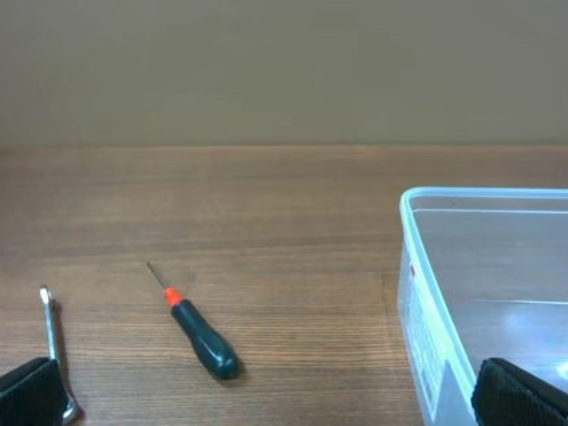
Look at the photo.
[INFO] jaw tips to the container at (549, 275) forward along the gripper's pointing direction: 21.1 cm
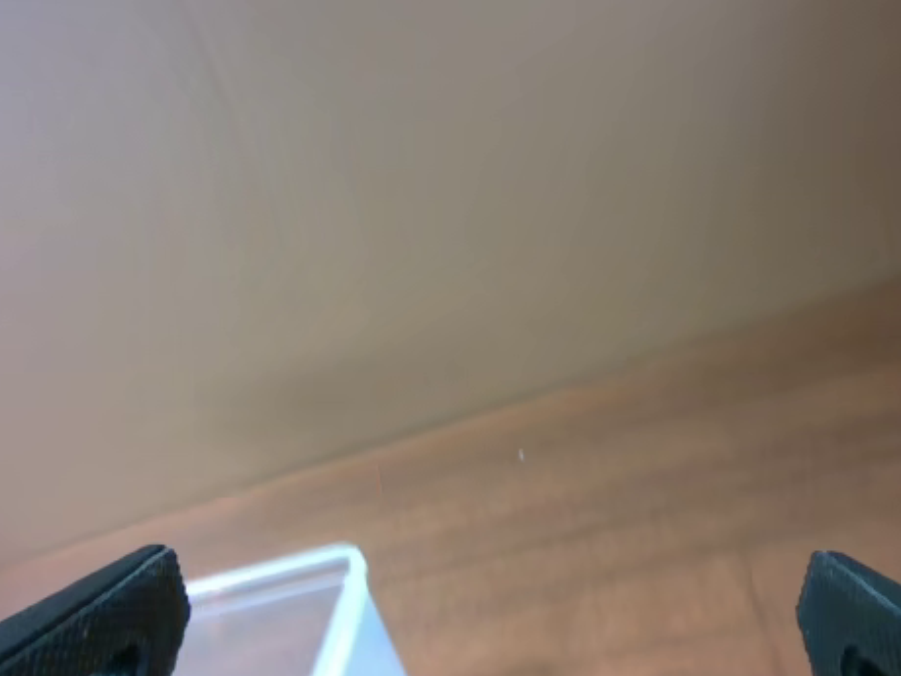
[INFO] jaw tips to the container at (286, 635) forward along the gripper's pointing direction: 17.8 cm
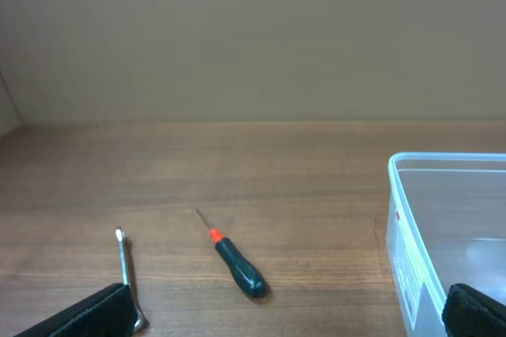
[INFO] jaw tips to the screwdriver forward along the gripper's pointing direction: 15.7 cm
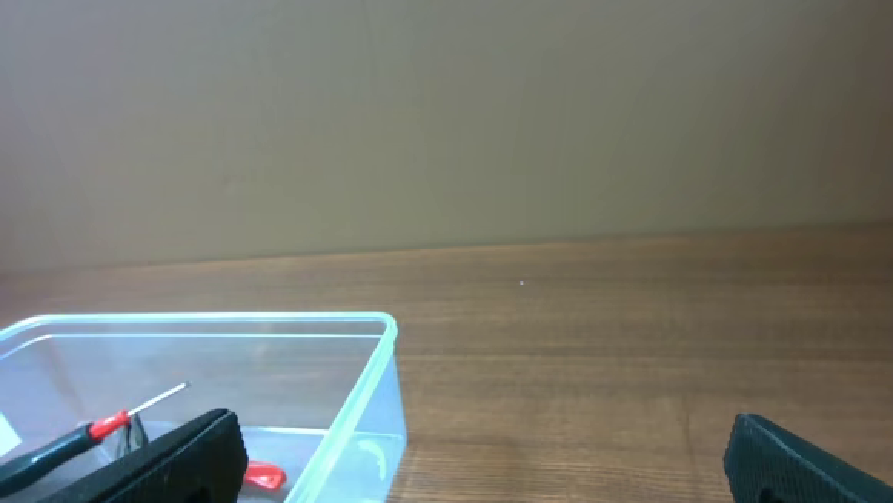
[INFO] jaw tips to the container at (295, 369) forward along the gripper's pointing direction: 21.4 cm
